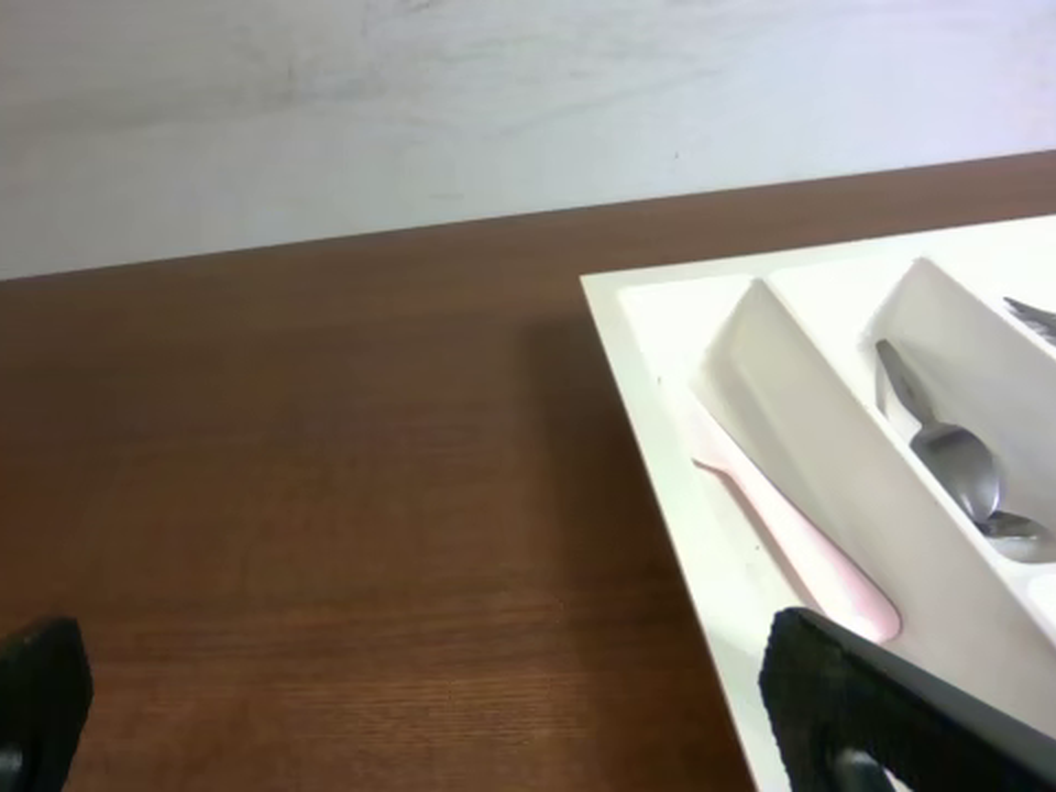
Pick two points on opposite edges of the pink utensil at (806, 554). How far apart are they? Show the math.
True span ≈ 12.4 cm
Endpoints: (691, 434), (888, 639)
Span in the image = √((888 − 691)² + (639 − 434)²) = 284 px
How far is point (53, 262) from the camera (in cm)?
64.0
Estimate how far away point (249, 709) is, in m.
0.27
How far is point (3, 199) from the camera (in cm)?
60.9
